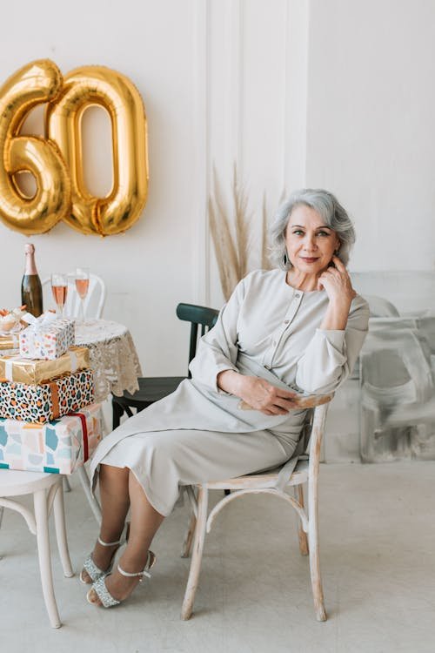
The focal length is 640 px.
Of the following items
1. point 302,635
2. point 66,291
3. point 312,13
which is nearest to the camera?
point 302,635

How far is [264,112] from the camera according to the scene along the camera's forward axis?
3.23 m

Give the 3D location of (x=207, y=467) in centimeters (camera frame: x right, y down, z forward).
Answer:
(-3, 42, 188)

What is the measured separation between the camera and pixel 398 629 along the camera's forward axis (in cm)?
191

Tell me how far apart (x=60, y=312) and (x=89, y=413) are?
0.57 m

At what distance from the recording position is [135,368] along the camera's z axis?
8.13 ft

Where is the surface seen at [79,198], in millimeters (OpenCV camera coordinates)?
(-681, -633, 3141)

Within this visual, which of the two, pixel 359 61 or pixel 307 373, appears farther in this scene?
pixel 359 61

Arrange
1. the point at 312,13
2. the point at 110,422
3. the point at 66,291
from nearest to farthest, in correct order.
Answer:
the point at 66,291, the point at 312,13, the point at 110,422

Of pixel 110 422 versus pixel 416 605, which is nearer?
pixel 416 605

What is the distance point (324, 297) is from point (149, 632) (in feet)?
3.79

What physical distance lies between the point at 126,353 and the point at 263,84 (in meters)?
1.65

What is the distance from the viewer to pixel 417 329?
10.4 feet

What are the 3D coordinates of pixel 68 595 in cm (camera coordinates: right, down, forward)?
(-48, 87, 206)

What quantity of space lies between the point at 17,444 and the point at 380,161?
2.18m

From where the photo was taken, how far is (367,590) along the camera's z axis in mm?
2109

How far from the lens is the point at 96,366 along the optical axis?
2266mm

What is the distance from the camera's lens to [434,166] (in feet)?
10.2

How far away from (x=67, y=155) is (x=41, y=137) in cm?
16

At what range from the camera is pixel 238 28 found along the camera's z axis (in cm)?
313

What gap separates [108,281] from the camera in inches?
132

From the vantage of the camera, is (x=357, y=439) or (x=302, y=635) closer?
(x=302, y=635)

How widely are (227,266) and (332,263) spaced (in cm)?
115
